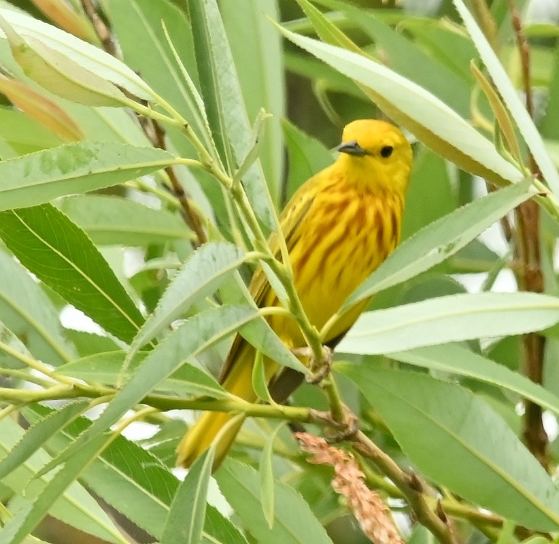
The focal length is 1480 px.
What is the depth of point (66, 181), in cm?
39.5
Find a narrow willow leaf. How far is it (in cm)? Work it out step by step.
Location: (417, 111)
Edges: (279, 27), (517, 180)
Size in the image = sqrt((517 - 279)**2 + (180 - 27)**2) = 283 px
True size ~ 8.4 cm
Depth = focal length * true size / size in the image = 1480 * 8.4 / 283 = 43.9 cm
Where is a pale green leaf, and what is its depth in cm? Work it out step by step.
Location: (442, 240)
Edges: (344, 304), (530, 183)
Size in the image = sqrt((530 - 344)**2 + (304 - 183)**2) = 222 px
True size ~ 6.1 cm
Depth = focal length * true size / size in the image = 1480 * 6.1 / 222 = 40.7 cm
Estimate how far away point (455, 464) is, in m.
0.443
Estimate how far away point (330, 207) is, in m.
0.646
